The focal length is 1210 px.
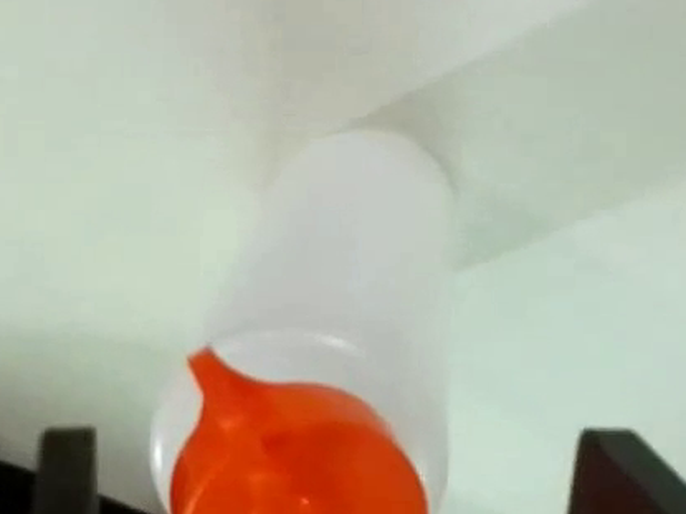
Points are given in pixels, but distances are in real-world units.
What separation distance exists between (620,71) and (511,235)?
2.06 inches

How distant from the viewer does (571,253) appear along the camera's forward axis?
36.4 centimetres

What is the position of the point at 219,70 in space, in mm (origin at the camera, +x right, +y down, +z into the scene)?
(-37, -54, 357)

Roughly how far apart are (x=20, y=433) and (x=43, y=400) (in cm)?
1.7

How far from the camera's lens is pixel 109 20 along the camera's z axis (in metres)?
0.356

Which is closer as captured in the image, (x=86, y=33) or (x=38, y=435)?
(x=86, y=33)

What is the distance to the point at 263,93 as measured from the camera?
35.8 centimetres

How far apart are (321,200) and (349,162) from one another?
0.035 m

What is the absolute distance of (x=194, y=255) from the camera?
37.7 cm

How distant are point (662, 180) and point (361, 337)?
15.7 cm

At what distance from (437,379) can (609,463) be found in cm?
8.4

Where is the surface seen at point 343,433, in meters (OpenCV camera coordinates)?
(0.000, 0.029, 0.201)

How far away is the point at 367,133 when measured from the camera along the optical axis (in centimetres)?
35.8

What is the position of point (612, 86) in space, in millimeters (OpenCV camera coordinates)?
(69, -44, 348)

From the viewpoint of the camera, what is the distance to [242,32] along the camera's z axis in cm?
35.3

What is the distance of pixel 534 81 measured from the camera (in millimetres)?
349

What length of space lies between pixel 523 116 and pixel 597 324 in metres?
0.065

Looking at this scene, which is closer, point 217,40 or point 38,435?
point 217,40

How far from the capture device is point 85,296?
1.265 feet

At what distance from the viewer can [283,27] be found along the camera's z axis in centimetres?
35.1
